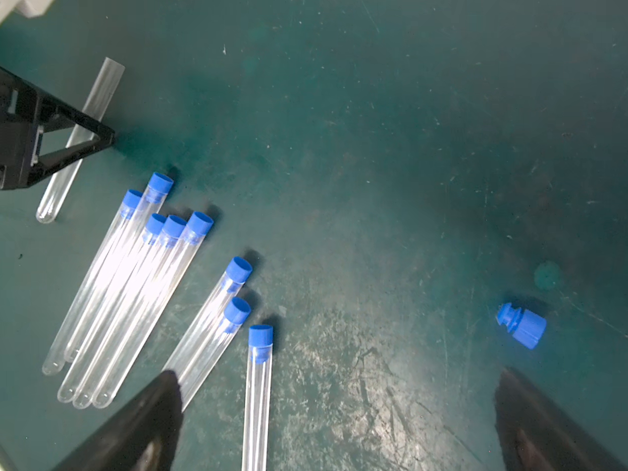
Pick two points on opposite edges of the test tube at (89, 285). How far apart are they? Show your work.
True size ≈ 17.0 cm
Opposite edges: (48, 374), (134, 190)
Apparent size = sqrt((134 - 48)^2 + (374 - 190)^2) = 203 px
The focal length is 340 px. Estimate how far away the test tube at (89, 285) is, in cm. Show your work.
Depth = focal length * true size / apparent size = 340 * 17.0 / 203 = 28.5 cm
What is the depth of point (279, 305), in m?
0.230
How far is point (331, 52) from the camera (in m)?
0.243
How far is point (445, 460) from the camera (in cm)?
18.6
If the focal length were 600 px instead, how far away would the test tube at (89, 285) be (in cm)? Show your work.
Depth = focal length * true size / apparent size = 600 * 17.0 / 203 = 50.2 cm
